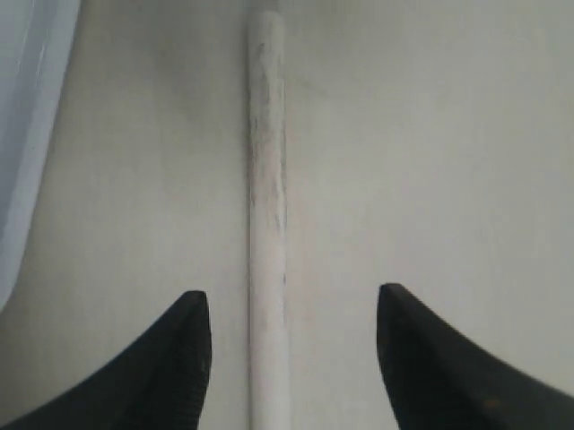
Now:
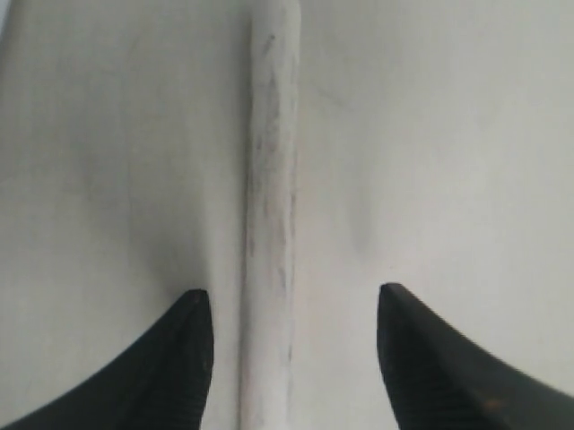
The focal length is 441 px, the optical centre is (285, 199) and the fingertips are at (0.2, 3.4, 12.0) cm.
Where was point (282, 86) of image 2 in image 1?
[271, 79]
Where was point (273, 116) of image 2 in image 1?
[265, 103]
